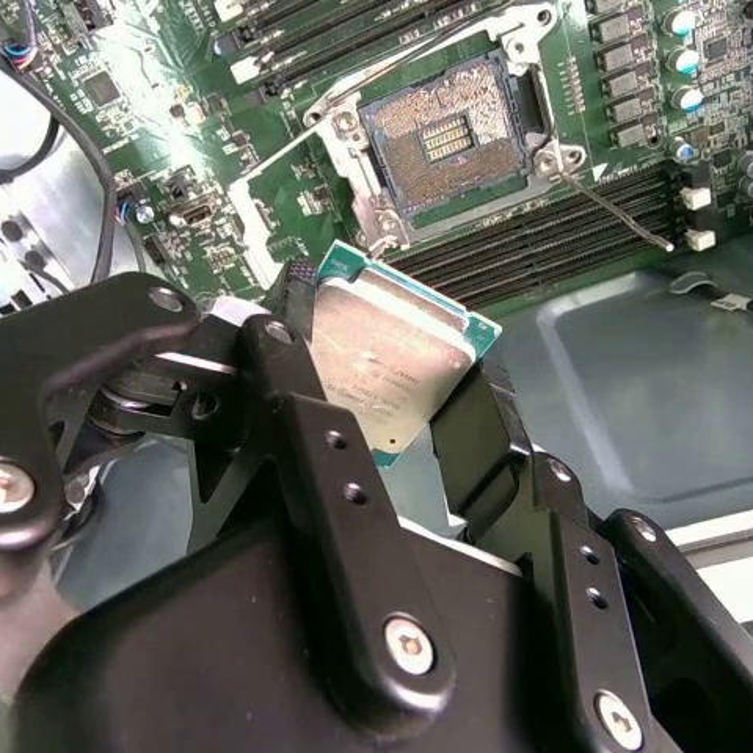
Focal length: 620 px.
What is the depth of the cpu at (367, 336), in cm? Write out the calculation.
Physical size ≈ 4.2 cm
Edge pixels: (314, 292), (445, 400)
Apparent size = √((445 - 314)² + (400 - 292)²) = 170 px
Distance = focal length · physical size / apparent size = 620 · 4.2 / 170 = 15.3 cm
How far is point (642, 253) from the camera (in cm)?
28.3
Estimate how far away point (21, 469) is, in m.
0.067
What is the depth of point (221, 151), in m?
0.262
